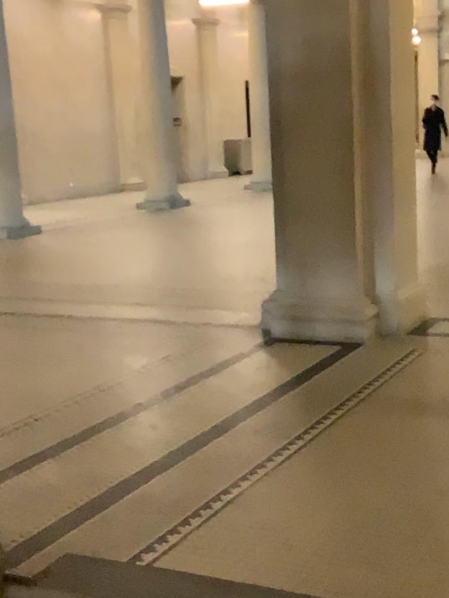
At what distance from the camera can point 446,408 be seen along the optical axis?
4786 millimetres

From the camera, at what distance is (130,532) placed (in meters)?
3.62

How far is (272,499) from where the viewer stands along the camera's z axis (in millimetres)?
3811

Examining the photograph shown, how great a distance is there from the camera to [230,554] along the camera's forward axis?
11.1ft
